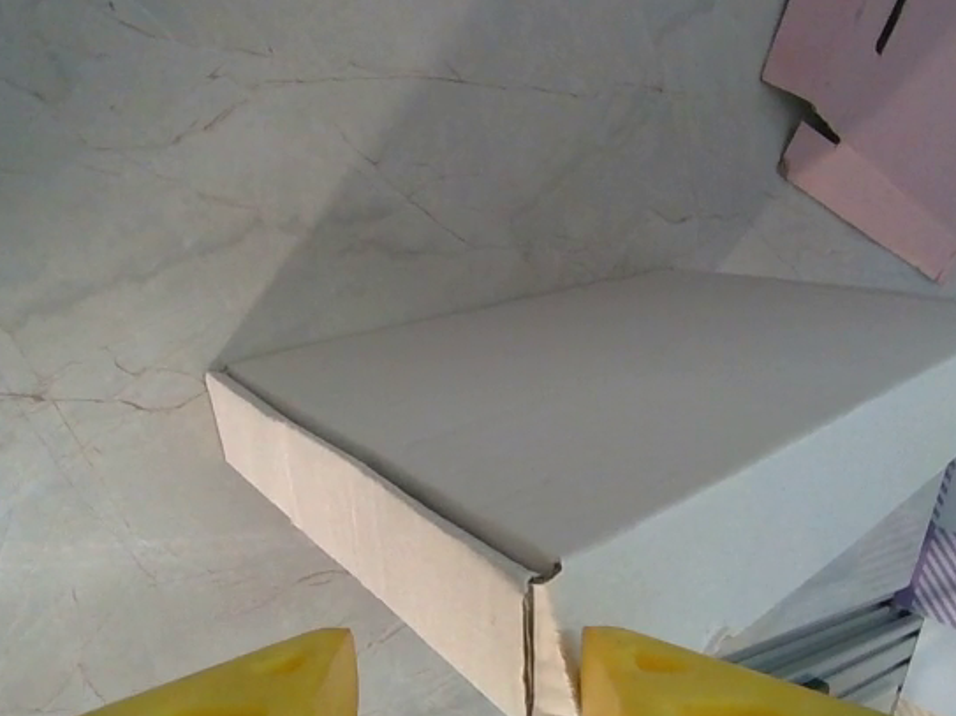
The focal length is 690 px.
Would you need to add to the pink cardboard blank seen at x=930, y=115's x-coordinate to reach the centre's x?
no

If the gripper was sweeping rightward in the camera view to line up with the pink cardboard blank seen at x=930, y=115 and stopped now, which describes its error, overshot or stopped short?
stopped short

